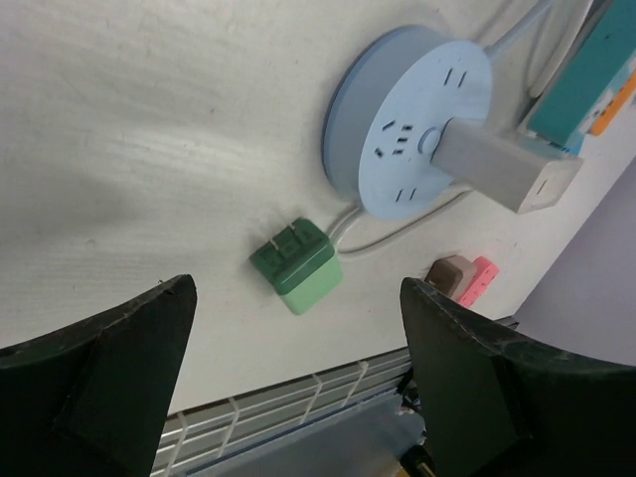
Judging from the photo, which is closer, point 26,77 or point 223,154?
point 26,77

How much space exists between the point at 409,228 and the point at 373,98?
0.151 meters

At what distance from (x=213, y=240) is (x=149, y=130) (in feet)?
0.216

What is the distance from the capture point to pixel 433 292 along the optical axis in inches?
4.85

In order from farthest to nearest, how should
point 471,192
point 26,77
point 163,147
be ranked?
point 471,192, point 163,147, point 26,77

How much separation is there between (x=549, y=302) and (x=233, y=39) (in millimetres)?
814

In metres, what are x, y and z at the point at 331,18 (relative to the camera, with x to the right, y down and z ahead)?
(0.009, -0.096, 0.166)

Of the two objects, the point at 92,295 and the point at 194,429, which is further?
the point at 194,429

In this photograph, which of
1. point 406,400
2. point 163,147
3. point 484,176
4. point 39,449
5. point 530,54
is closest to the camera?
point 39,449

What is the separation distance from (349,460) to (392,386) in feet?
0.637

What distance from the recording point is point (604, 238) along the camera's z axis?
27.33 inches

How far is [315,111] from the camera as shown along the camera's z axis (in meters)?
0.189

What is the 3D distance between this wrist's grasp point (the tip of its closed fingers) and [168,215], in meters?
0.068

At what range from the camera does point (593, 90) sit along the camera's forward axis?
0.905 feet

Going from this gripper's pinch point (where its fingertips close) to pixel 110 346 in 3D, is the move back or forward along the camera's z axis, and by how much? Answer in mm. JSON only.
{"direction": "back", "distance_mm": 61}

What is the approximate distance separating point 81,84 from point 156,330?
3.28 inches

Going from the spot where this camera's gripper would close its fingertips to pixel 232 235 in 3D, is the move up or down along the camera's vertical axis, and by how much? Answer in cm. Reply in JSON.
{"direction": "up", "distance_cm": 2.0}

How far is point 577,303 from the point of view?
2.383 ft

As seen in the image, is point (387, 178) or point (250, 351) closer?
point (387, 178)

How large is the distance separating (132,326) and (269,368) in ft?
0.726

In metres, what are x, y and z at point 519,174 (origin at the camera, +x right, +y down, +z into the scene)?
(0.099, -0.032, 0.184)

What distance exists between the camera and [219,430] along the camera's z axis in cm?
31.6

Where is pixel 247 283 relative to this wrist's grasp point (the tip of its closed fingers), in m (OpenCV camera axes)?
(-0.032, 0.008, 0.082)

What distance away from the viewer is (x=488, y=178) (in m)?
0.196

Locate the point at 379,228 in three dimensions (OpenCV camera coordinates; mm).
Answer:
(50, -10, 284)

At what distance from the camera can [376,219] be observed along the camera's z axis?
0.903 feet

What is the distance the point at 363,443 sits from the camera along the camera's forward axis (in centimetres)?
62.2
